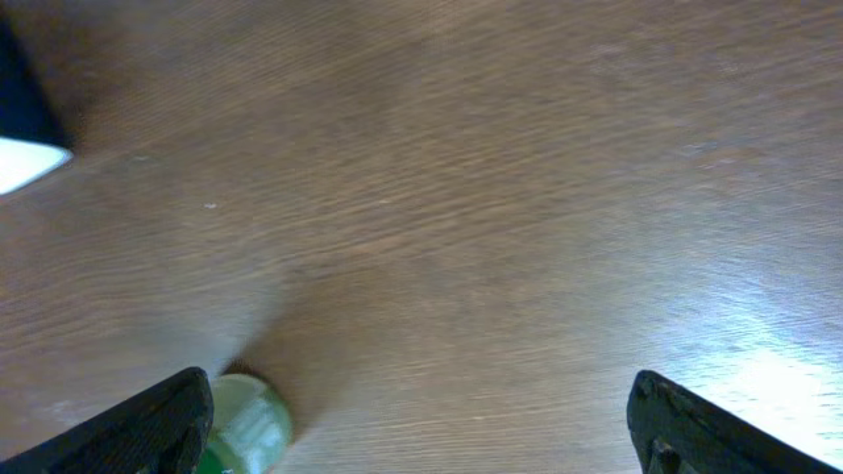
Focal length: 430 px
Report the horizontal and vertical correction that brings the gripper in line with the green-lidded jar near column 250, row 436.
left by 9.2 cm and down by 12.7 cm
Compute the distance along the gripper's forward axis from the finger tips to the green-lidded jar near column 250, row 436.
9.4 cm
